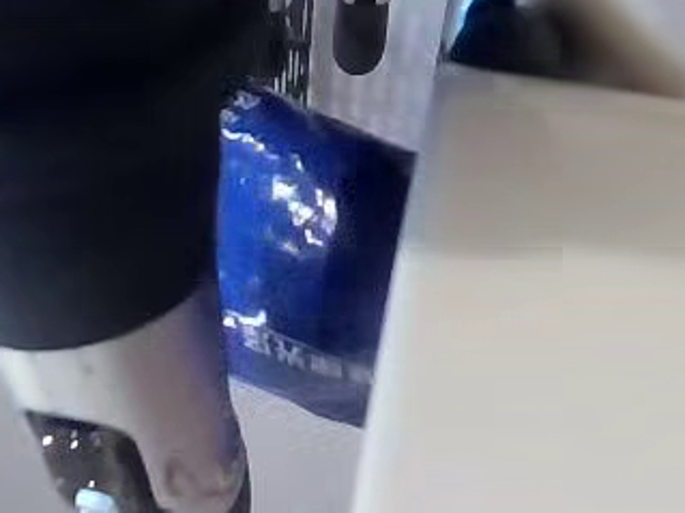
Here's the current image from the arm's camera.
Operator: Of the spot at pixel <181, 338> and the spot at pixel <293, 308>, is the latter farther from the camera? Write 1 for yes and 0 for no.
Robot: 1
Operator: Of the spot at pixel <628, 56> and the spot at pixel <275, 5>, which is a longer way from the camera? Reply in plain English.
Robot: The spot at pixel <275, 5>, by depth.
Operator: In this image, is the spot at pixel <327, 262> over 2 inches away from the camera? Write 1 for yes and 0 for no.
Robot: 1
